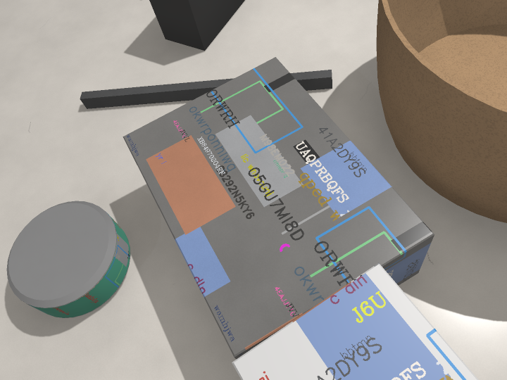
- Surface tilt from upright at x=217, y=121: 90 degrees
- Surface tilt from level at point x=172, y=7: 90 degrees
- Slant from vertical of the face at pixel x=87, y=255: 90 degrees
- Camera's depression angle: 58 degrees
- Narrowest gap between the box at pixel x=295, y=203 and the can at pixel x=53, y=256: 3.8 cm
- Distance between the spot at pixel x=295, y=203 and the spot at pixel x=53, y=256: 18.2 cm
